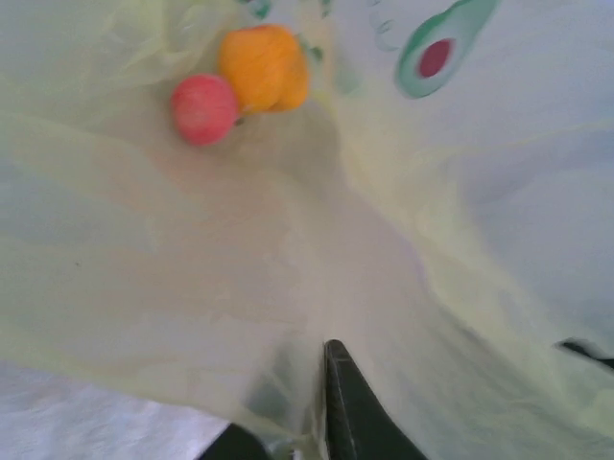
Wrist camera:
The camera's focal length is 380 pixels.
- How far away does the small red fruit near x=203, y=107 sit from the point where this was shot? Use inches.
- approximately 9.0 inches
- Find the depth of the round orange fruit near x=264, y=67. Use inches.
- approximately 9.8 inches
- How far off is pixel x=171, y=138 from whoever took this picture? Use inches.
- approximately 9.7 inches
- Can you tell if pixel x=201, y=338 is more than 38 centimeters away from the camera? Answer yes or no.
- no
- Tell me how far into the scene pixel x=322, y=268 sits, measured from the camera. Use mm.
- approximately 299 millimeters
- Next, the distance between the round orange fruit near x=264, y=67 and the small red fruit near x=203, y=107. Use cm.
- approximately 5.3 centimeters
